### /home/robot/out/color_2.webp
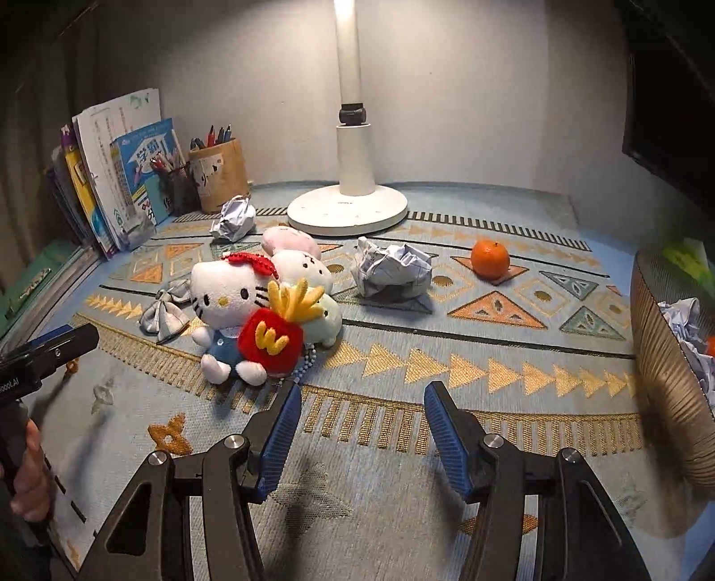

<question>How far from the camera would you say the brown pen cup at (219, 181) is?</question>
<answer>Approximately 37.2 centimetres.</answer>
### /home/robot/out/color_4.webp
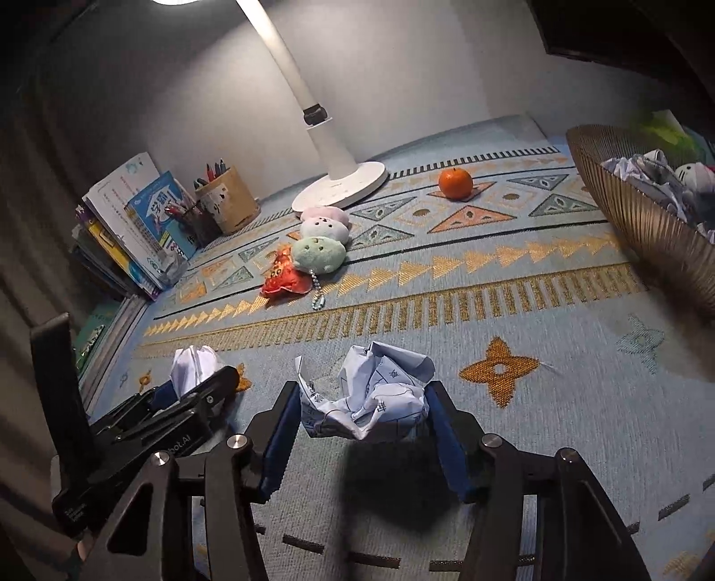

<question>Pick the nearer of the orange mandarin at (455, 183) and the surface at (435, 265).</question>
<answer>The surface at (435, 265), it seems.</answer>
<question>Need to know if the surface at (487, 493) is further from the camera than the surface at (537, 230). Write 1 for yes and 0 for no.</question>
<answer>0</answer>
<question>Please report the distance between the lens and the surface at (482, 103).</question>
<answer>About 32.3 centimetres from the camera.</answer>
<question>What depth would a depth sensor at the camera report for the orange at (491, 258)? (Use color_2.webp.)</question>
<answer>22.2 centimetres or so.</answer>
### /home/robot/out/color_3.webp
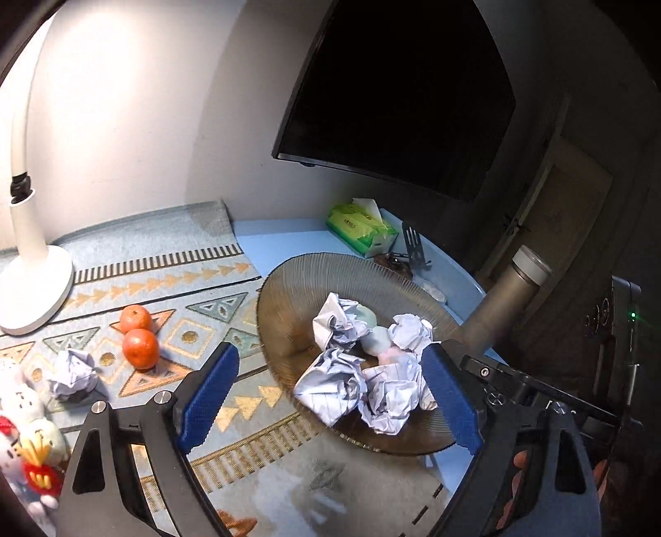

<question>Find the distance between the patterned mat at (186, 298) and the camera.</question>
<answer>Looks like 28.1 centimetres.</answer>
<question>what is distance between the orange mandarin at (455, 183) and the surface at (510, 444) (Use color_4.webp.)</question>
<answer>~26.2 centimetres</answer>
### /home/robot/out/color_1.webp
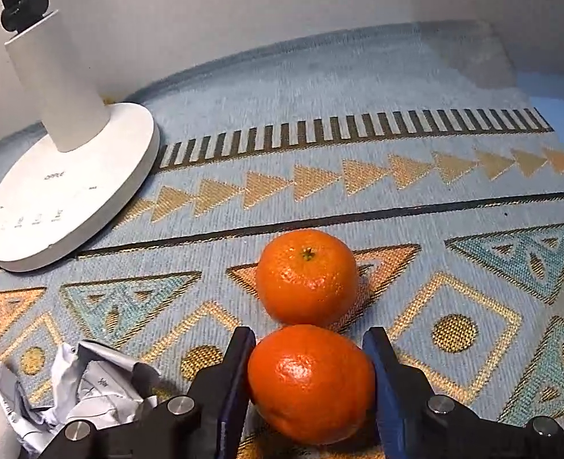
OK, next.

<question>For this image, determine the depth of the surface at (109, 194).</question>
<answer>18.5 centimetres or so.</answer>
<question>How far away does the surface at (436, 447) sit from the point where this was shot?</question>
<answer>Its depth is about 6.2 centimetres.</answer>
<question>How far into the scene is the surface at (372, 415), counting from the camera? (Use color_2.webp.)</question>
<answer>Somewhere near 15.1 centimetres.</answer>
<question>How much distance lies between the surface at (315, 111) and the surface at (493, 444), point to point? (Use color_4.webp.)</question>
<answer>About 45.3 centimetres.</answer>
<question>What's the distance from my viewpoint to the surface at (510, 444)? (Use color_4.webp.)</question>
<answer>Its depth is about 6.8 centimetres.</answer>
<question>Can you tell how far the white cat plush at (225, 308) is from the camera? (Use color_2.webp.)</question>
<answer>About 15.3 centimetres from the camera.</answer>
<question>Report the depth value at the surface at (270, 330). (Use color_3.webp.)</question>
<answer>It's roughly 23.2 centimetres from the lens.</answer>
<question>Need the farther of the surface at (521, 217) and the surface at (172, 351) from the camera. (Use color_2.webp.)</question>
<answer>The surface at (521, 217), by depth.</answer>
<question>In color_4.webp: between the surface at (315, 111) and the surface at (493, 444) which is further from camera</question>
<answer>The more distant is the surface at (315, 111).</answer>
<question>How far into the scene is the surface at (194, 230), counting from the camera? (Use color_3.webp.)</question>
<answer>Close to 37.9 centimetres.</answer>
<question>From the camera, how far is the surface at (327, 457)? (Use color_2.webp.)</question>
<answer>Roughly 13.4 centimetres.</answer>
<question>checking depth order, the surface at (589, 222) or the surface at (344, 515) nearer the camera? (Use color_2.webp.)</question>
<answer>The surface at (344, 515).</answer>
